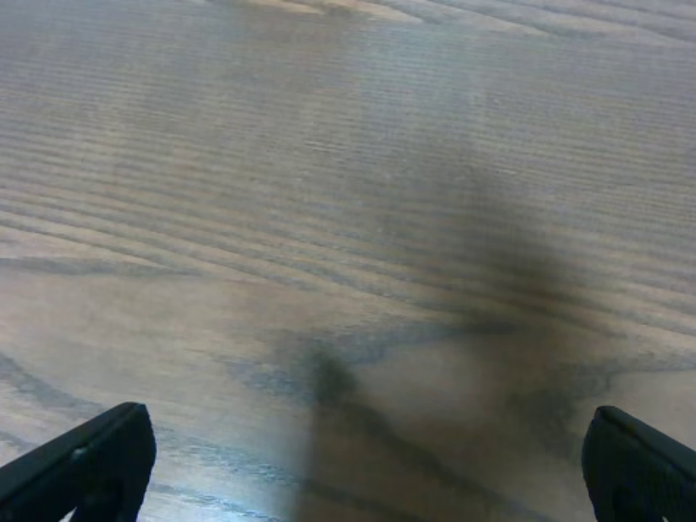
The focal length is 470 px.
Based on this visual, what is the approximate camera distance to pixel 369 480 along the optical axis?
17.5 centimetres

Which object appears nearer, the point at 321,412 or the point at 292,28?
the point at 321,412

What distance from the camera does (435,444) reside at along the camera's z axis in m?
0.18

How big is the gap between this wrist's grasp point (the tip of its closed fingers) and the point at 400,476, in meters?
0.09

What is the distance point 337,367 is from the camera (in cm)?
19.4

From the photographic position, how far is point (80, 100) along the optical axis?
26.9 centimetres

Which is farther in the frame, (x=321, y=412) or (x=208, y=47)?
(x=208, y=47)

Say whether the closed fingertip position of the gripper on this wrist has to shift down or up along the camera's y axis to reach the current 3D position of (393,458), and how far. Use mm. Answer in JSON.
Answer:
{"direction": "down", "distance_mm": 41}

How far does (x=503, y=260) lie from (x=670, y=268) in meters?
0.07

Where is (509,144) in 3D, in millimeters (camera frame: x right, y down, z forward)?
(82, -59, 236)

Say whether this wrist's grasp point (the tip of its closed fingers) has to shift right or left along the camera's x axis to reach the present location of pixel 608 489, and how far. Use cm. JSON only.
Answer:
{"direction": "right", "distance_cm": 4.6}

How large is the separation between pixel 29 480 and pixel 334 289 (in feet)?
0.49

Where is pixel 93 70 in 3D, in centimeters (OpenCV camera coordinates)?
(-14.9, -11.2, 27.9)

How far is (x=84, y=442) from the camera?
0.08 meters

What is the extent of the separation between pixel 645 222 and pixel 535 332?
0.08 meters

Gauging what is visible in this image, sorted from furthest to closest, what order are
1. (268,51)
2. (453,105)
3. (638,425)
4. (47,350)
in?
(268,51) > (453,105) > (47,350) > (638,425)

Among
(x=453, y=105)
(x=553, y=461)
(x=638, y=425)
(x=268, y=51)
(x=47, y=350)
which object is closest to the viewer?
(x=638, y=425)

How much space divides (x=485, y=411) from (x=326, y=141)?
151mm

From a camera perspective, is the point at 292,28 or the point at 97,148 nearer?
the point at 97,148

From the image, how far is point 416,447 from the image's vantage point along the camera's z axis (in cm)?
17.9

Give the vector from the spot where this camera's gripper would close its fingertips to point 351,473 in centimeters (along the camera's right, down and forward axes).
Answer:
(-0.1, 4.6, 8.1)

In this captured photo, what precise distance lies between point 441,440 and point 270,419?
0.221 feet

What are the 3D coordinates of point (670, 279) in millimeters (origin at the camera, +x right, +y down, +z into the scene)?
(141, 8, 200)

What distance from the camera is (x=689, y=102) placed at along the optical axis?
0.790ft

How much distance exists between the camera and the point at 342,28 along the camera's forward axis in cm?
28.1

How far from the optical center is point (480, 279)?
206 millimetres

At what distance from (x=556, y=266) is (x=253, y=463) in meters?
0.15
